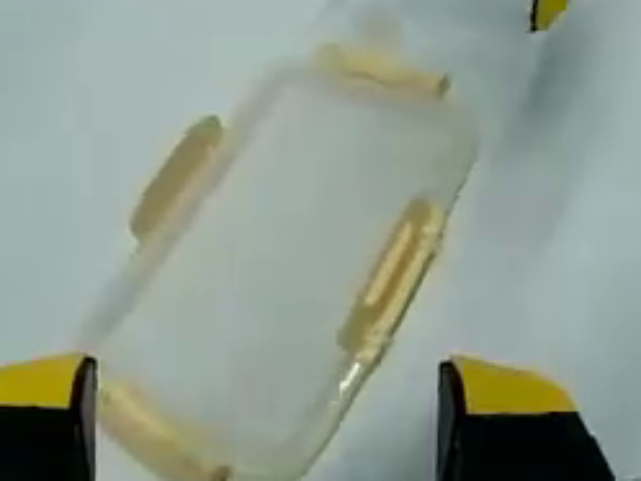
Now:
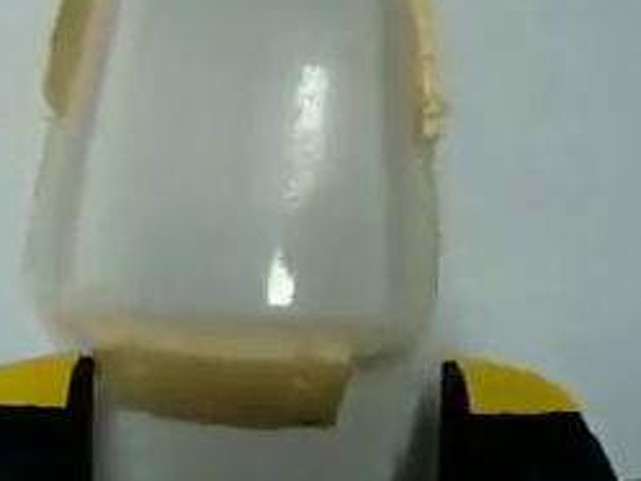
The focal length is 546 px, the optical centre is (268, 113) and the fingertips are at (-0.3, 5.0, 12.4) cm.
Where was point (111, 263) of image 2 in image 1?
[140, 346]
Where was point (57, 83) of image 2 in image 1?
[143, 223]
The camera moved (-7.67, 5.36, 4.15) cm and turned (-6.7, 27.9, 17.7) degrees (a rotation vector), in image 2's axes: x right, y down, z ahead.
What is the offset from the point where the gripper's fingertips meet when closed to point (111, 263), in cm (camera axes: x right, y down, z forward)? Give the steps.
Same point in image 1: (140, 346)
Lens distortion: noticeable, but triangulation still works here
Corrected for the turn = (140, 346) rotated by (6.7, -27.9, -17.7) degrees = (-91, 396)
Disparity in x = -91 - 111 = -202 px
Pixels from centre = -91 - 268 = -359 px
Depth = (focal length · move right - pixels from centre · move ahead) / disparity = (546 · (-7.67) - (-359) · 4.15) / (-202) = (-4187.82 - (-1489.85)) / (-202) = -2697.97 / (-202) = 13.4 cm
Right of the camera ≈ -4.1 cm
Down from the camera ≈ 3.9 cm
From the fingertips = (right, down, depth) - fingertips = (-4.1, 3.9, 13.4) - (-0.3, 5.0, 12.4) = (-3.8, -1.1, 1.0) cm
Between the fingers? maybe
